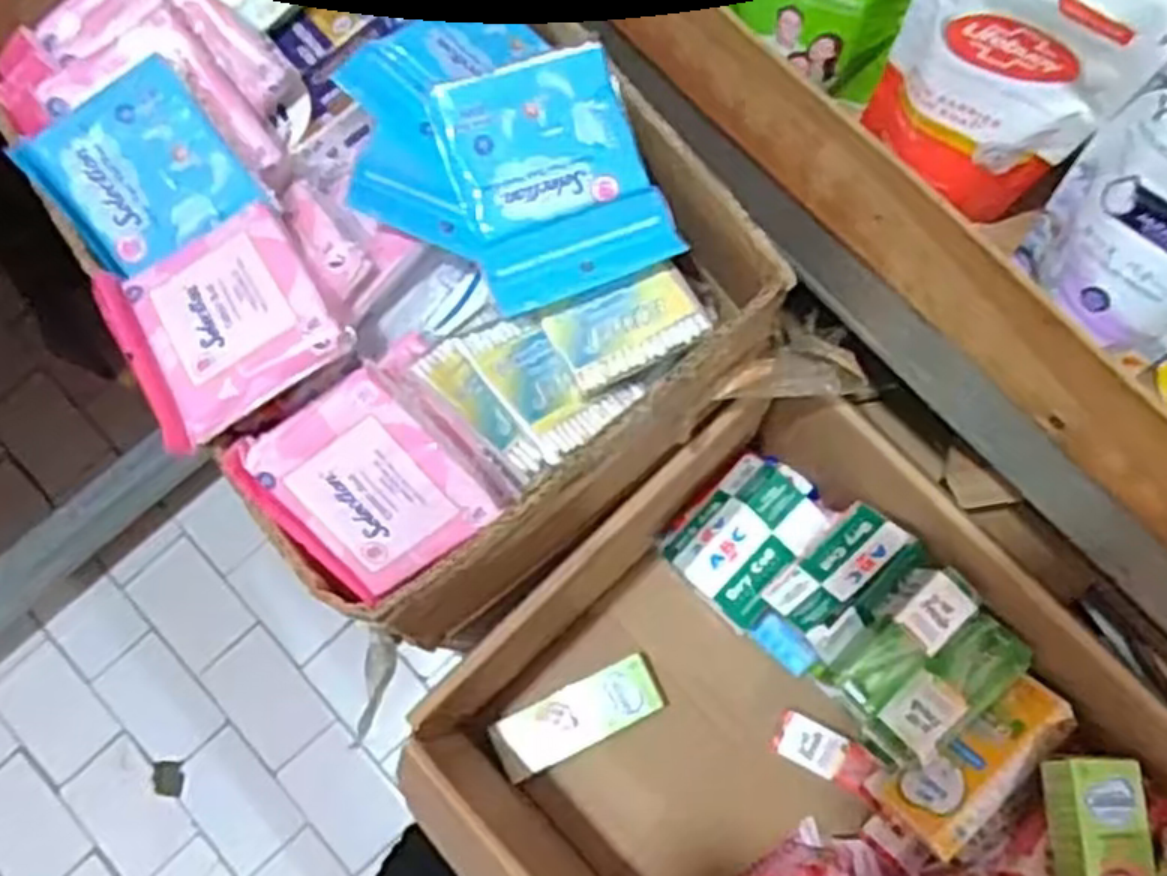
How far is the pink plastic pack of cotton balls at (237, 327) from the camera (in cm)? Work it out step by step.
Endpoints: (131, 368), (316, 280)
True size ≈ 9.4 cm
Size in pixels = √((316 − 131)² + (368 − 280)²) = 205 px
Focal length ≈ 1020 px
Distance = focal length × true size ÷ size in pixels = 1020 × 9.4 ÷ 205 = 46.8 cm
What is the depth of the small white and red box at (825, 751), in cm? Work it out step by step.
Endpoints: (780, 723), (876, 772)
True size ≈ 7.5 cm
Size in pixels = √((876 − 780)² + (772 − 723)²) = 108 px
Distance = focal length × true size ÷ size in pixels = 1020 × 7.5 ÷ 108 = 70.8 cm
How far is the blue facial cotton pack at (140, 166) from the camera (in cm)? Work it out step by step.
Endpoints: (70, 218), (214, 124)
True size ≈ 8.4 cm
Size in pixels = √((214 − 70)² + (218 − 124)²) = 172 px
Distance = focal length × true size ÷ size in pixels = 1020 × 8.4 ÷ 172 = 49.8 cm
